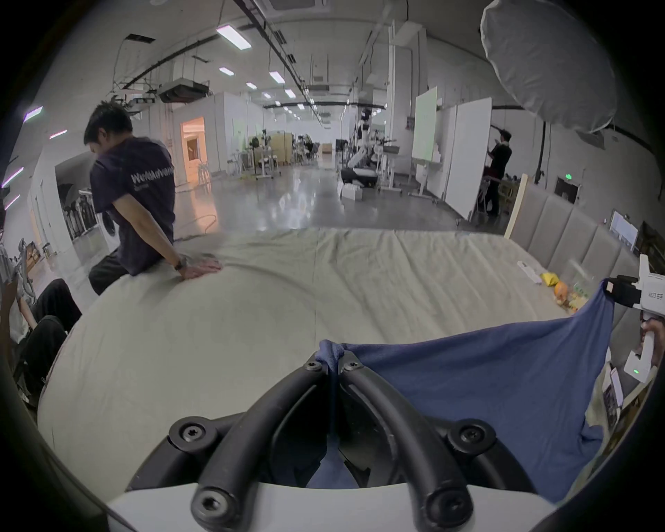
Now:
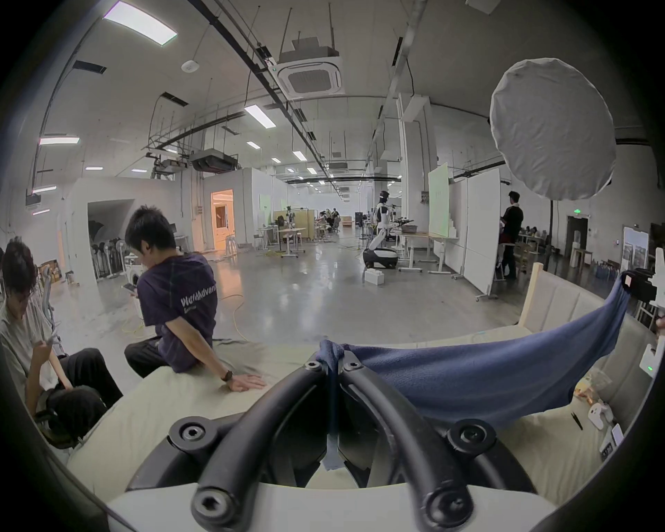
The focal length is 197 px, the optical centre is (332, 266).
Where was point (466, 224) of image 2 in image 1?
[451, 151]
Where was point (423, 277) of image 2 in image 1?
[403, 198]
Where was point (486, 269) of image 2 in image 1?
[469, 195]
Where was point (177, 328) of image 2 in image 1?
[125, 206]
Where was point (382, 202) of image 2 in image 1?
[364, 119]
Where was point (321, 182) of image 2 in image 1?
[300, 106]
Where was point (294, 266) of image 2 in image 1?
[269, 186]
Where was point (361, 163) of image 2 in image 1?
[344, 88]
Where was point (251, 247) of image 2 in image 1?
[225, 174]
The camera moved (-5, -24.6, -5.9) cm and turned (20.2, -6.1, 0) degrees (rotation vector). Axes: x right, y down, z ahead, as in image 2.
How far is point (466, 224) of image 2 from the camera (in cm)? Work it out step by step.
In image 1: (451, 151)
Lens distortion: too large to triangulate
Depth ≈ 286.4 cm
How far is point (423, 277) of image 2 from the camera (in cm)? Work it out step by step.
In image 1: (403, 198)
Lens distortion: small
With the camera's turn undone = (403, 198) rotated by (-20.2, 6.1, 0) degrees = (423, 269)
Parallax in y = 269 - 277 = -8 px, too small to triangulate
Depth ≈ 331.4 cm
